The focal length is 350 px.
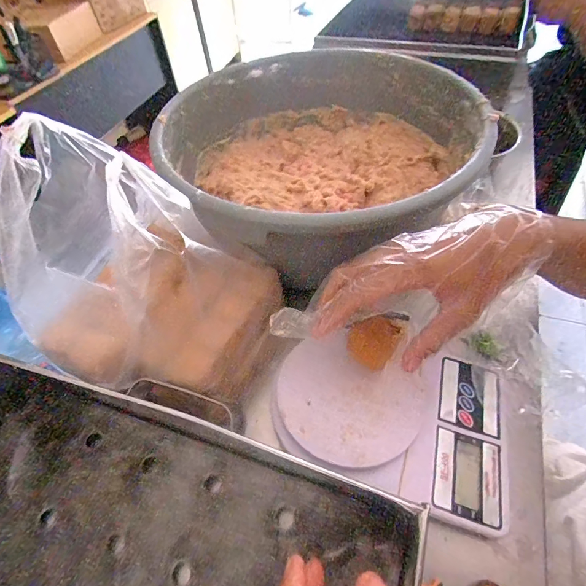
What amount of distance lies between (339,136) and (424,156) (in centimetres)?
13.7

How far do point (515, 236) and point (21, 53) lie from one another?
1.365m

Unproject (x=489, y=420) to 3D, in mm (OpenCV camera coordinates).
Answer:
(183, 119, 331)

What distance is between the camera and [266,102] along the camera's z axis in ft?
1.819

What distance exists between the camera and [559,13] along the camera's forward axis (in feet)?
3.033

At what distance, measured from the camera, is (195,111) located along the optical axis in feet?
1.660

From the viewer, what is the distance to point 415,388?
338mm

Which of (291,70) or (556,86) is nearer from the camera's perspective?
(291,70)

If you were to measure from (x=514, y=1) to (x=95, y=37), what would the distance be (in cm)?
137.7

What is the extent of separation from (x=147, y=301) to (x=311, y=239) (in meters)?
0.144

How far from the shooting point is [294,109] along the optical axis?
1.868 ft

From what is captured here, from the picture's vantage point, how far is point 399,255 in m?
0.258

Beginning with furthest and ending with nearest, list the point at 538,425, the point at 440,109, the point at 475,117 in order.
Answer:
the point at 440,109 → the point at 475,117 → the point at 538,425

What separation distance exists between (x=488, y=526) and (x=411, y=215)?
0.257m

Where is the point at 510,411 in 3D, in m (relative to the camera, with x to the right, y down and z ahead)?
(0.204, 0.111, 0.333)

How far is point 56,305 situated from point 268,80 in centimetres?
43.3

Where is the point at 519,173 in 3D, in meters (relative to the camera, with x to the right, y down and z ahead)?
(0.378, -0.199, 0.599)

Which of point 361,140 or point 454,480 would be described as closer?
point 454,480

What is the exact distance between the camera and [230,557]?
0.280 meters

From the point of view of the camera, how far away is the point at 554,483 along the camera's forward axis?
41.3cm

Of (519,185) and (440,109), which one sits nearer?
(440,109)

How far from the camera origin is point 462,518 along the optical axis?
0.282m

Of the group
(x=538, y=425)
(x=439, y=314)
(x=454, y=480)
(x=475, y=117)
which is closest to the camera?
(x=439, y=314)
